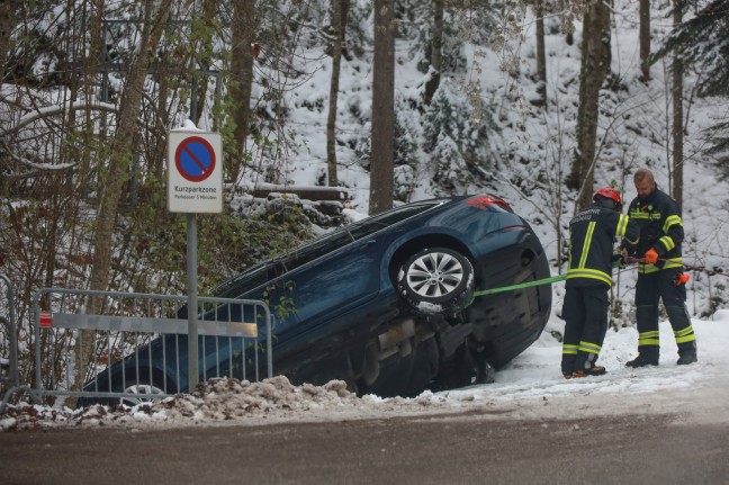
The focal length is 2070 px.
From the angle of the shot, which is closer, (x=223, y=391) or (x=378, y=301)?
(x=223, y=391)

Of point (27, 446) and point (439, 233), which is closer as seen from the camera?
point (27, 446)

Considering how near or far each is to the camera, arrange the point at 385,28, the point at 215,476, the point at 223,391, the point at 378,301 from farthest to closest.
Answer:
the point at 385,28 > the point at 378,301 > the point at 223,391 > the point at 215,476

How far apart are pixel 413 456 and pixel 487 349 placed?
27.6 ft

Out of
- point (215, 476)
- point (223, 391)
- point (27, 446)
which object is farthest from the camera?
point (223, 391)

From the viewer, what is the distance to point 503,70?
2812 cm

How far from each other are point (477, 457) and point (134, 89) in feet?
30.8

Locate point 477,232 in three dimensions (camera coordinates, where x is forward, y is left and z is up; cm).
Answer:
(1862, -102, 9)

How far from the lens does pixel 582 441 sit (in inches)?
469

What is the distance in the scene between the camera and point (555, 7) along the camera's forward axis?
33156 millimetres

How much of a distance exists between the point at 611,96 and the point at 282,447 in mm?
44582

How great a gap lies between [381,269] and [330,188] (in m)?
10.8

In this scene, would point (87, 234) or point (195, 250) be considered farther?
point (87, 234)

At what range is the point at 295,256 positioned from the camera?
1984 cm

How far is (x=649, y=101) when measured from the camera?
2142 inches

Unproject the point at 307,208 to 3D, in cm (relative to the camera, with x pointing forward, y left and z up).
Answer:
(2827, 77, 46)

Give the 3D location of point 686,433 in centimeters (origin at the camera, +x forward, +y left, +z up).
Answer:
(1221, -190, -113)

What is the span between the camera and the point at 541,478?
1005cm

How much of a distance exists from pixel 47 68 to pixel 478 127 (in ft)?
79.0

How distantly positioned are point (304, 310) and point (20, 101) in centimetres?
369

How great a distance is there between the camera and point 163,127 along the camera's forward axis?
2119cm

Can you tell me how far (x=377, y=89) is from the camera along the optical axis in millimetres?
28844

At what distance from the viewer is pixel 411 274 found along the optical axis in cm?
1834
